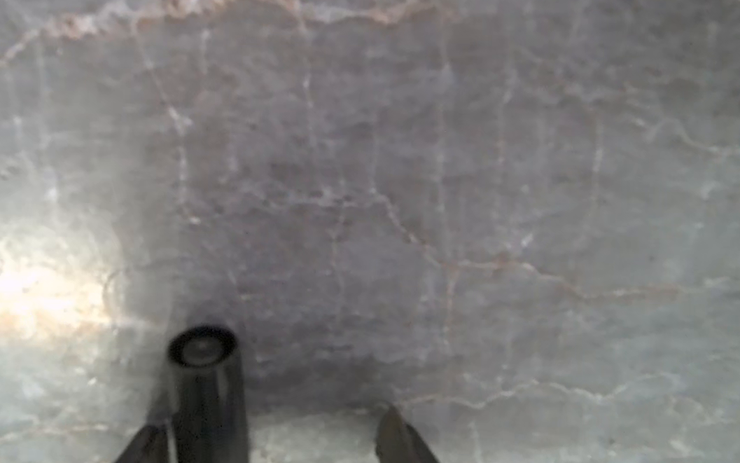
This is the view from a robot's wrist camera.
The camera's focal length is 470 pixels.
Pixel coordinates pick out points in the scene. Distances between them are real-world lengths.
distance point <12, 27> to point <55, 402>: 6.5 cm.
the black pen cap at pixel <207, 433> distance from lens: 8.6 cm.
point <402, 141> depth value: 8.2 cm.
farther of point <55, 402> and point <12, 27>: Point <55, 402>.
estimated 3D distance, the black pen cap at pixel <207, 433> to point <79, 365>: 2.7 cm.
